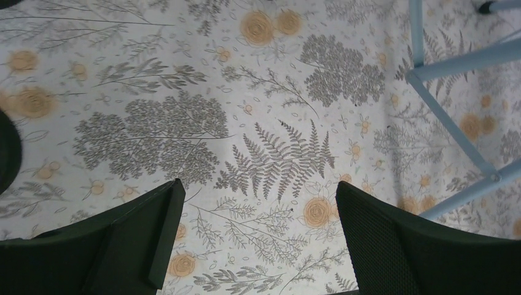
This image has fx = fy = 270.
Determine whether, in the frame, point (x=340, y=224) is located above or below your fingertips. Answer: Below.
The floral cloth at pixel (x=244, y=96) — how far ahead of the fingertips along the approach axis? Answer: 6.4 inches.
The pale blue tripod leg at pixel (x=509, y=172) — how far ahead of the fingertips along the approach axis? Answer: 2.3 inches.
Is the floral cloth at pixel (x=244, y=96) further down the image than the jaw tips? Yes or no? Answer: No.
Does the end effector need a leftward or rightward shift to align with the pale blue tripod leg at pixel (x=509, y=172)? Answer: Right.
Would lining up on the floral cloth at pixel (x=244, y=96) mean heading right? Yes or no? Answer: No.
